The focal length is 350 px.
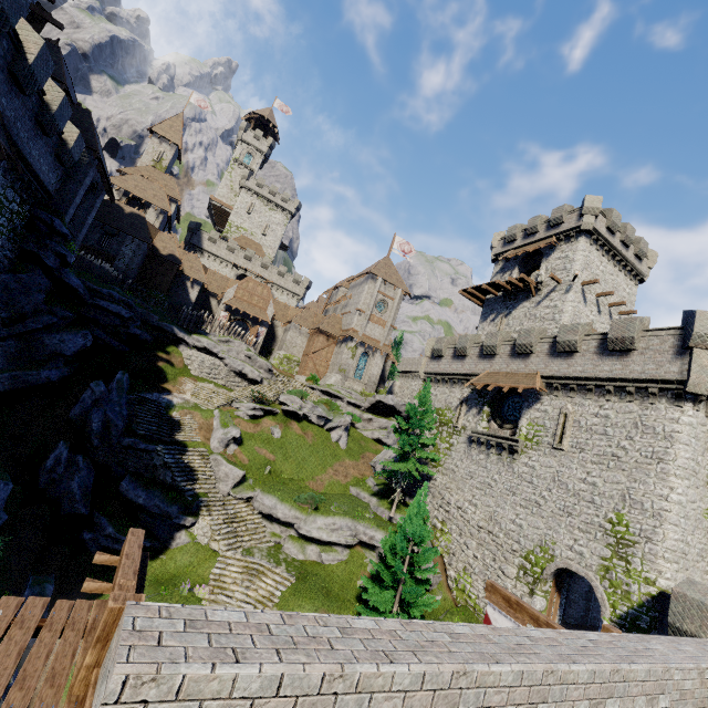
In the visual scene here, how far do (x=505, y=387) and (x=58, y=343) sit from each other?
1165 inches

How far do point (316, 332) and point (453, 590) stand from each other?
32.2 metres

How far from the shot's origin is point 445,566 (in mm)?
22828

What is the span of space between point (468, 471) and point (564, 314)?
15920 millimetres

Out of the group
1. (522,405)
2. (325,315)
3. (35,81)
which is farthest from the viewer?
(325,315)

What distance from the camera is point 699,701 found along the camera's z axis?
7570 millimetres

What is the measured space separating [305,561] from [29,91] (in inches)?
1037

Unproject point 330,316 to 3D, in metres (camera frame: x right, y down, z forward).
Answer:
(-3.24, -5.05, 48.25)

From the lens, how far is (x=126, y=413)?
23.5 meters

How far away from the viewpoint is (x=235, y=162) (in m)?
66.7

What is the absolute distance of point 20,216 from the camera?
18.9 meters

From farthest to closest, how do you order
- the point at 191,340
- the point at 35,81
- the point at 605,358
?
the point at 191,340 → the point at 605,358 → the point at 35,81

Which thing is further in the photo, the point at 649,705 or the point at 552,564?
the point at 552,564

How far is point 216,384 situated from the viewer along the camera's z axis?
3491 centimetres

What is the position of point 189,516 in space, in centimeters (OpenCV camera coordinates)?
(-944, 931, 2034)

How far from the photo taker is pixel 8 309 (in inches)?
797

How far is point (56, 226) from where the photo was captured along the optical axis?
20875 millimetres

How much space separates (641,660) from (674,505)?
12754mm

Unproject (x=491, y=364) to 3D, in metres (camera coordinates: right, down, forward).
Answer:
(10.56, 0.81, 27.14)

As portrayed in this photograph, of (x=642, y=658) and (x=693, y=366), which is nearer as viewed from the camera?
(x=642, y=658)

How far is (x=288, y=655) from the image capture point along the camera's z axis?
3709mm

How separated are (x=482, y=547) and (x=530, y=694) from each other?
765 inches

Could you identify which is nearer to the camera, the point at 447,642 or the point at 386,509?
the point at 447,642
